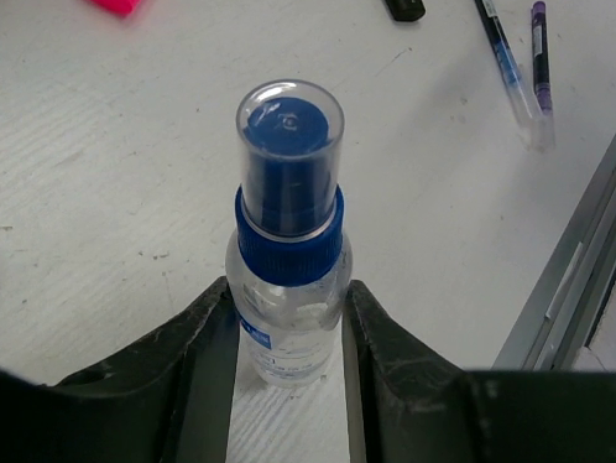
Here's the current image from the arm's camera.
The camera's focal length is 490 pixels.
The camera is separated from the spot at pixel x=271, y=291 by 10.6 cm.
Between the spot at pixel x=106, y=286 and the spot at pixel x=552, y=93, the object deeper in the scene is the spot at pixel x=552, y=93.
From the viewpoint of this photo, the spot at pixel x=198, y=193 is 21.7 cm away.
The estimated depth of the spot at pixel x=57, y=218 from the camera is 18.9 cm.
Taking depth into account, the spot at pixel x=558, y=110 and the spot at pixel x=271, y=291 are 33.4 cm apart.
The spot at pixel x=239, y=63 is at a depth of 25.0 cm.
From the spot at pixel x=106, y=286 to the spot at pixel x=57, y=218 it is 3.3 cm.
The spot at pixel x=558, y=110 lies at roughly 35.8 cm from the camera.
